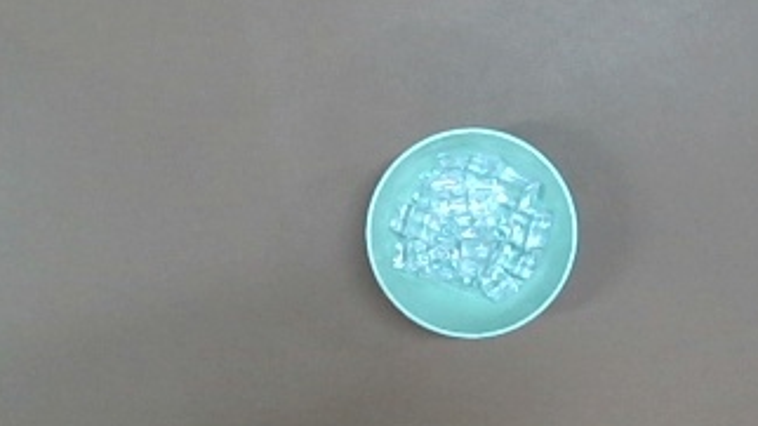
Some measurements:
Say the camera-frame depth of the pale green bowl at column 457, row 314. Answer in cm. 60.8 cm.
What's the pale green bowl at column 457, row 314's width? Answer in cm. Something like 13.4 cm.
